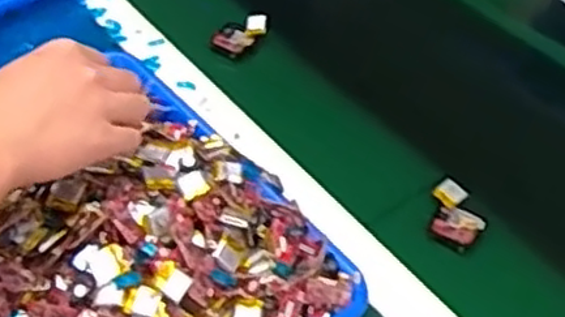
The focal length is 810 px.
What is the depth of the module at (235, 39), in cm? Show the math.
Edges: (212, 49), (267, 15)
Actual span: about 6.4 cm
Span in the image = sqrt((267 - 212)^2 + (49 - 15)^2) = 65 px
Depth = focal length * actual span / span in the image = 810 * 6.4 / 65 = 79.8 cm
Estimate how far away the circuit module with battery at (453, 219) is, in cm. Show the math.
Edges: (431, 191), (484, 232)
Actual span: about 5.3 cm
Span in the image = sqrt((484 - 431)^2 + (232 - 191)^2) = 67 px
Depth = focal length * actual span / span in the image = 810 * 5.3 / 67 = 64.1 cm
